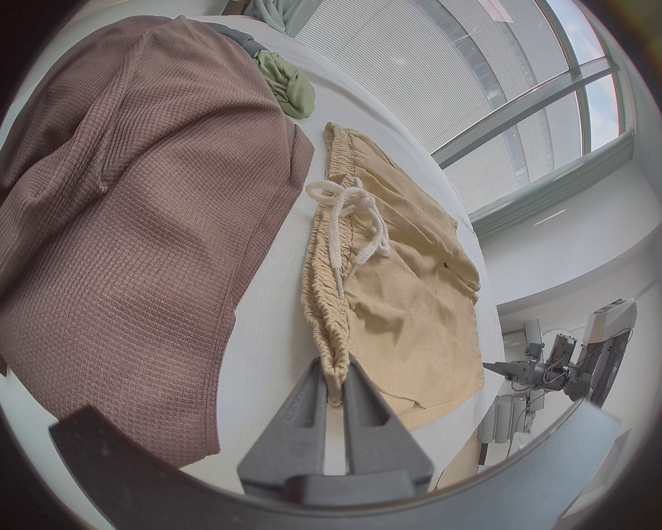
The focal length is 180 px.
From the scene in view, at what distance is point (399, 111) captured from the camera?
35.87 inches

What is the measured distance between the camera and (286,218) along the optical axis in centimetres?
14.1

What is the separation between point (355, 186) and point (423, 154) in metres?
0.938

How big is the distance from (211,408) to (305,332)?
72 millimetres

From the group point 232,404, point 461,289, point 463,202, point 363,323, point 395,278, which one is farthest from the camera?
point 463,202

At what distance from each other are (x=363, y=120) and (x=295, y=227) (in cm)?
39.3

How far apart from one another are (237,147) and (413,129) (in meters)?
1.434

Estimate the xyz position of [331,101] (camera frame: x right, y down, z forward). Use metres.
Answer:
(0.003, -0.338, 0.287)

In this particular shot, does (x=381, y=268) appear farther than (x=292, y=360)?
Yes

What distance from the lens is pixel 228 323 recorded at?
84 mm

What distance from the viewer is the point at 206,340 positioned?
6.9cm

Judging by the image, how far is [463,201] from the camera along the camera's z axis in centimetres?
140.5

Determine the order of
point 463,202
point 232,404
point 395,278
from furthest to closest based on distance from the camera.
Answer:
point 463,202
point 395,278
point 232,404

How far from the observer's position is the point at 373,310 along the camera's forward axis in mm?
129

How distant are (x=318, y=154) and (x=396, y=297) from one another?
17.9 cm

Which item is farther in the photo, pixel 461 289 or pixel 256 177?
pixel 461 289

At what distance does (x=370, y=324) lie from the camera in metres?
0.133

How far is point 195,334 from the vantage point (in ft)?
0.214

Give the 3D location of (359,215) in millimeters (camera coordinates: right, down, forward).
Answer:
(25, -43, 151)

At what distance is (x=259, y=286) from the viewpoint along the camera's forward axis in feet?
0.363

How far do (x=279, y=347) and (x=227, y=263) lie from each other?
5.9 centimetres

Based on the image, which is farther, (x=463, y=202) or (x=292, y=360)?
(x=463, y=202)

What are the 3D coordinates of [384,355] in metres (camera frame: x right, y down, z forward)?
(0.045, 0.075, 0.136)
